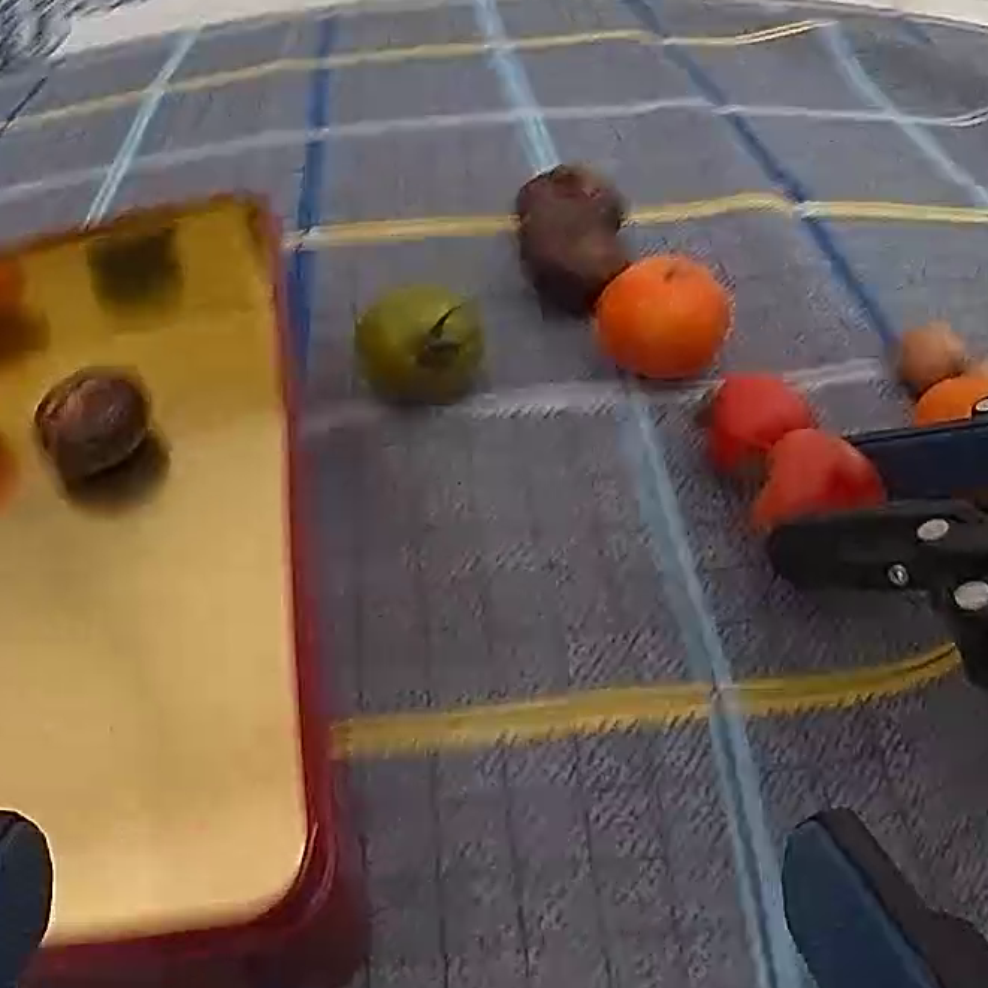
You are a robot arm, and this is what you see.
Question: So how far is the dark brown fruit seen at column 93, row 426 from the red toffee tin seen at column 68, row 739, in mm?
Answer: 96 millimeters

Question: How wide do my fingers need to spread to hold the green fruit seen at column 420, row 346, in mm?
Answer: 38 millimeters

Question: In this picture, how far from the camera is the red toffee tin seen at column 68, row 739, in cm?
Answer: 21.7 centimeters

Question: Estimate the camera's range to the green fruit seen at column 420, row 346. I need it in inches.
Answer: 10.1 inches

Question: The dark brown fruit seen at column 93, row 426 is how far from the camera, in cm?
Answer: 26.1 centimeters

